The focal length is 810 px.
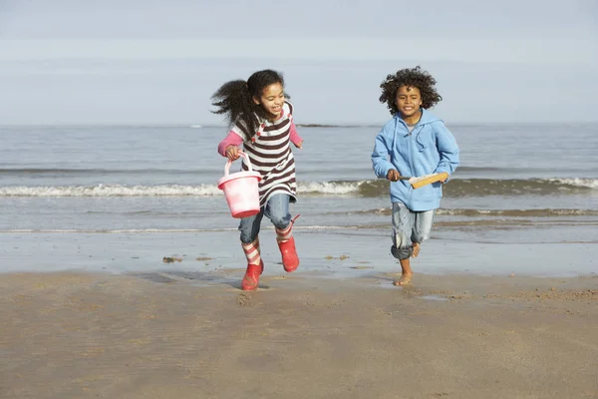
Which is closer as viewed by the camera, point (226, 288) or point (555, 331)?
point (555, 331)

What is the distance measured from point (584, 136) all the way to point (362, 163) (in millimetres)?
22998

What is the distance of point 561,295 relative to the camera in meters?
5.69

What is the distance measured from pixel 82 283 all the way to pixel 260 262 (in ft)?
4.71

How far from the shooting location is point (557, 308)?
17.0ft

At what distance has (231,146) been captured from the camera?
5555 millimetres

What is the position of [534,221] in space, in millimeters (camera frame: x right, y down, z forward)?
(3511, 334, 12047)

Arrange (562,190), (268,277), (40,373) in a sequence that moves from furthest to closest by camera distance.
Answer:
(562,190), (268,277), (40,373)

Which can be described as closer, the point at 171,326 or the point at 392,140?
the point at 171,326

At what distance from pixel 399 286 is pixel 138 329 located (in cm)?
228

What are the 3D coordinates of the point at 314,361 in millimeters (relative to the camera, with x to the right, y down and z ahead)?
(76, 793, 3959)

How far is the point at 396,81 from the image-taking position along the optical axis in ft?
20.6

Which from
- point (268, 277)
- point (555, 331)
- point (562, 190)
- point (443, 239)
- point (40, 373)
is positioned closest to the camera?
point (40, 373)

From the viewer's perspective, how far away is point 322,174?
24188mm

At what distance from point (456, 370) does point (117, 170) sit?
2247 cm

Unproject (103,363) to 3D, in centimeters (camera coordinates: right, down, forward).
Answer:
(-95, 80, 394)

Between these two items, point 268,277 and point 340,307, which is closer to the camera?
point 340,307

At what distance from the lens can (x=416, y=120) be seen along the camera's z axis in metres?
6.23

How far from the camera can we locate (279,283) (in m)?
6.37

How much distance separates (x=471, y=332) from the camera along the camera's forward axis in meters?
4.50

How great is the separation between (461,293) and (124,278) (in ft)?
9.05

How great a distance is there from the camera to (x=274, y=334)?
177 inches

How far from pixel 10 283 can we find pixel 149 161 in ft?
73.3
